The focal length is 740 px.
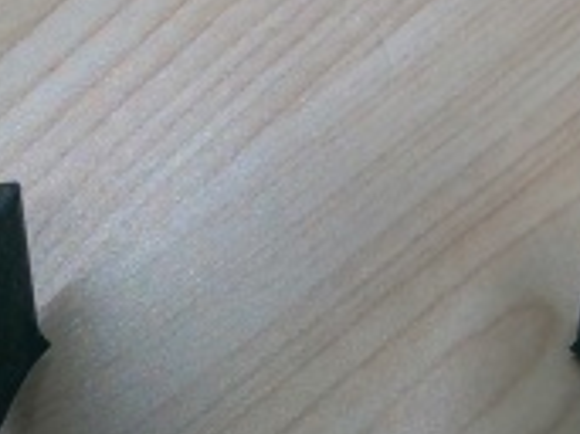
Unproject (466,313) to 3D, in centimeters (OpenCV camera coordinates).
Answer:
(2.6, 1.4, 10.9)

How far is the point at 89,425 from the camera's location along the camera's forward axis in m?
0.100

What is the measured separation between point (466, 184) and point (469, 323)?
0.023 metres

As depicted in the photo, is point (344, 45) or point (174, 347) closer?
point (174, 347)

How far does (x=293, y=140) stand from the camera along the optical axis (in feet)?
0.397

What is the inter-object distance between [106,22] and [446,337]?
3.10 inches

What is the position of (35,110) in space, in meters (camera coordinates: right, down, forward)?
(-0.042, -0.018, 0.122)

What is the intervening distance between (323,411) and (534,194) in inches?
1.91

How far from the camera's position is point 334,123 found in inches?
4.83

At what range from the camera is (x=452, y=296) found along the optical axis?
0.110 metres

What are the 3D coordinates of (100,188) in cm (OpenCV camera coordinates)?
(-3.0, -0.4, 11.6)

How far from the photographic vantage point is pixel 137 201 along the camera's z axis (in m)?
0.115

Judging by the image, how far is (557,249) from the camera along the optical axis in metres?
0.114

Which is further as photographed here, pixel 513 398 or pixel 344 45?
pixel 344 45

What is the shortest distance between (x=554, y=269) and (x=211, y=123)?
0.192 ft

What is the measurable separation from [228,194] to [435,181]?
0.033 m

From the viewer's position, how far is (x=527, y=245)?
11.4 centimetres

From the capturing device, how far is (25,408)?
0.100 m

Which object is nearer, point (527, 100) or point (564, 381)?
point (564, 381)

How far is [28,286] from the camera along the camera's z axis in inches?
3.58

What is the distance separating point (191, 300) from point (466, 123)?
0.054m
